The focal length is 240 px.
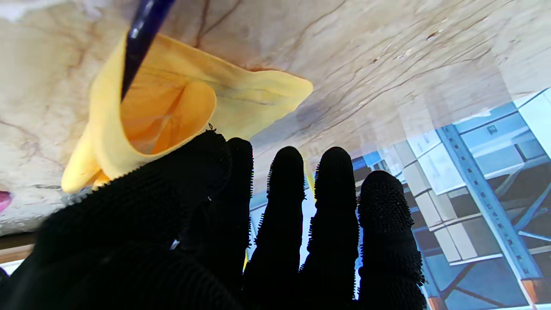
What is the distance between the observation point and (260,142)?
18.9cm

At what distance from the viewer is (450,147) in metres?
0.316

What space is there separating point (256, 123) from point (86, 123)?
0.085 metres

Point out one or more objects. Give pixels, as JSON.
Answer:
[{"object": "cloth", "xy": [130, 142]}, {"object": "dark blue glass rod", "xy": [136, 40]}]

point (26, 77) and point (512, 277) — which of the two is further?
point (512, 277)

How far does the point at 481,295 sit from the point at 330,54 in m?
0.349

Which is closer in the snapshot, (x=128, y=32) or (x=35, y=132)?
(x=128, y=32)

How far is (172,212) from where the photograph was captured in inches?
2.54

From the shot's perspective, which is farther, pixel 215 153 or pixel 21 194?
pixel 21 194

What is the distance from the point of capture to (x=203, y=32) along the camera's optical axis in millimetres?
73

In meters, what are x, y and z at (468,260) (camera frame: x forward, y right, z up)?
(0.285, 0.245, -0.120)

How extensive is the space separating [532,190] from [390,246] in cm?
30.2

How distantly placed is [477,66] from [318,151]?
0.152 metres

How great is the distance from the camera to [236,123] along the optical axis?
139 millimetres

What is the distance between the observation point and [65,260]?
0.048 meters

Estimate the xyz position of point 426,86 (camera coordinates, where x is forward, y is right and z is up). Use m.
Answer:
(0.165, 0.111, 0.054)

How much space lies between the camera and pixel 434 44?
0.114 metres

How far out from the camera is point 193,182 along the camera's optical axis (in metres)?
0.072
